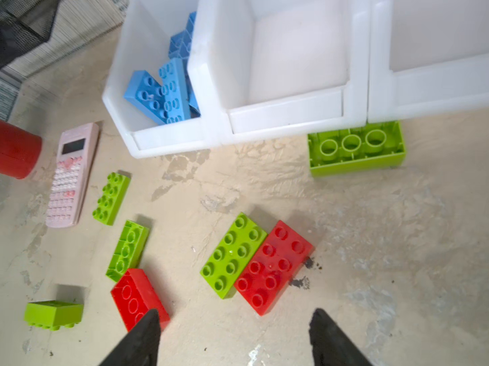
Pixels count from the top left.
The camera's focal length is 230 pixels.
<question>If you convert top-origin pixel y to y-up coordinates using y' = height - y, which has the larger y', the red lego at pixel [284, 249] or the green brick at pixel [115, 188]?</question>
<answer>the green brick</answer>
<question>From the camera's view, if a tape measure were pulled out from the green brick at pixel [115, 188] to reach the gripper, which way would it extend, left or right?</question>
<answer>right</answer>
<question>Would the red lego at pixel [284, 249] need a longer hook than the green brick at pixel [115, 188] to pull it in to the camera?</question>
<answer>no</answer>
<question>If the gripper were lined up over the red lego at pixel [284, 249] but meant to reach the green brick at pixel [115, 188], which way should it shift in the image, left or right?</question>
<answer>left</answer>
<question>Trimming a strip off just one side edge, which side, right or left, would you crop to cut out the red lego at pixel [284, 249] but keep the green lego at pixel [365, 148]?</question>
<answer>left</answer>
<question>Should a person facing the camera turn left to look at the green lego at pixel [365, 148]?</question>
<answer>yes</answer>
